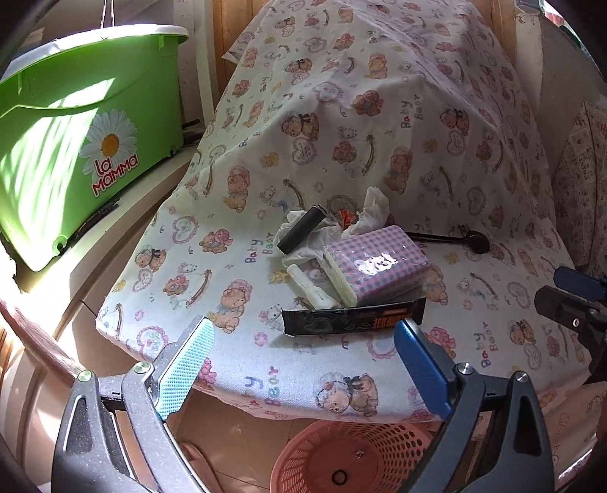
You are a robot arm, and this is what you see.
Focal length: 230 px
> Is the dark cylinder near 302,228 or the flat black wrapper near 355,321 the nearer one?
flat black wrapper
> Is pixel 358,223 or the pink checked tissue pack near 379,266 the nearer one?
pink checked tissue pack near 379,266
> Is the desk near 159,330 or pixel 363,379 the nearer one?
pixel 363,379
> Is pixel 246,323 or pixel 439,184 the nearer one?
pixel 246,323
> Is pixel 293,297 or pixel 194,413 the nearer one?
pixel 293,297
